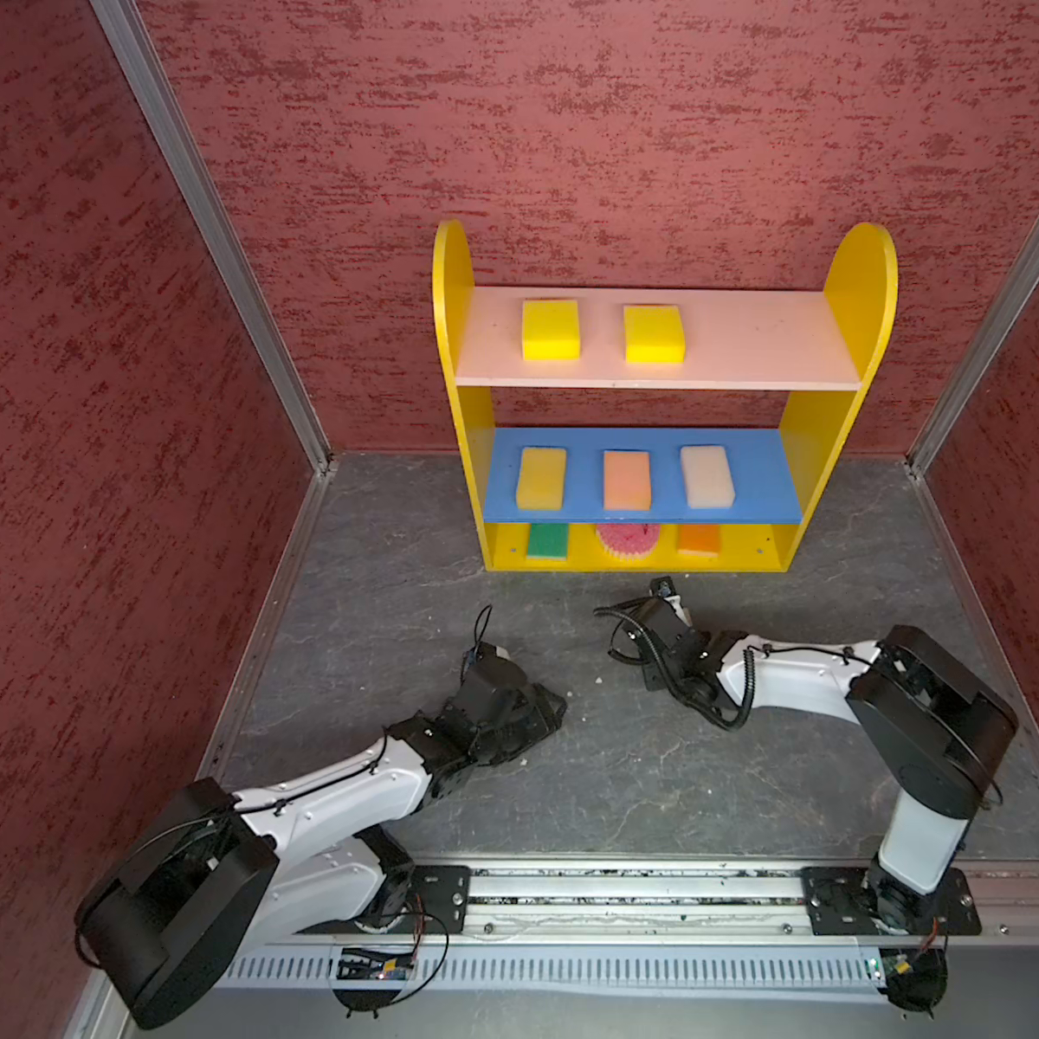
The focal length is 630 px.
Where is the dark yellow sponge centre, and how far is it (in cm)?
(541, 482), 98.0 cm
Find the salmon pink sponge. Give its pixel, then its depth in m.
(627, 474), 0.983 m
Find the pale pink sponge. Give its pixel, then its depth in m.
(708, 474), 0.991 m
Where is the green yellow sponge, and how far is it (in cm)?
(547, 540), 107.1 cm
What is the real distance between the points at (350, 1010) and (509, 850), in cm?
22.6
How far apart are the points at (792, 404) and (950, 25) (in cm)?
49.5
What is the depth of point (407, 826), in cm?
80.8
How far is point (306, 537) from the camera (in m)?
1.131
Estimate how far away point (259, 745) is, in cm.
87.0
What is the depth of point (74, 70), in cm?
68.6
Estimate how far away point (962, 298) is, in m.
1.008
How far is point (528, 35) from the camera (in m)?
0.735
